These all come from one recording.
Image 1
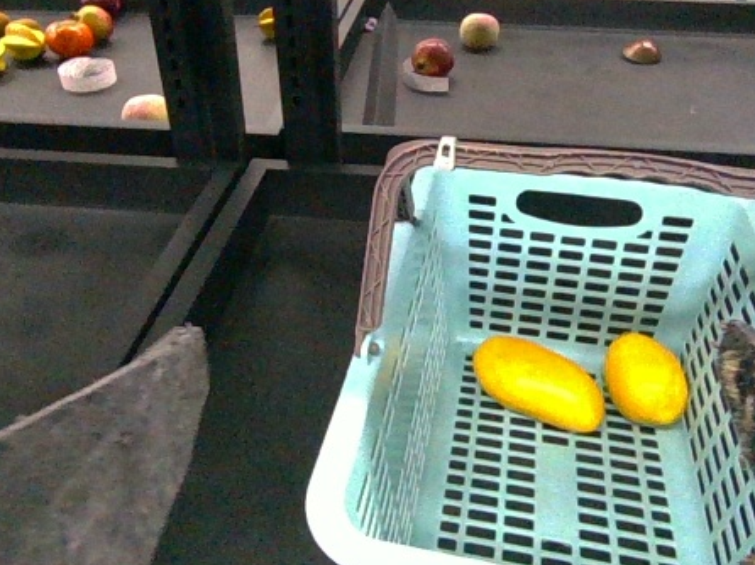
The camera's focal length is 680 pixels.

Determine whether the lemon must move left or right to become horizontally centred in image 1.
Left.
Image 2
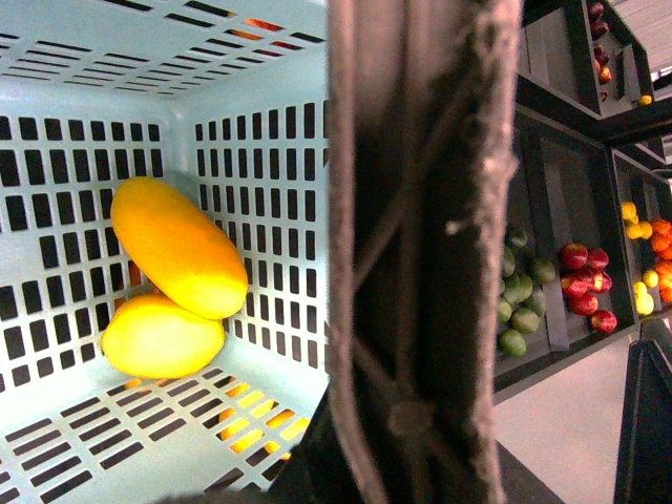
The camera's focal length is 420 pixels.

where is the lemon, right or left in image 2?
Left.
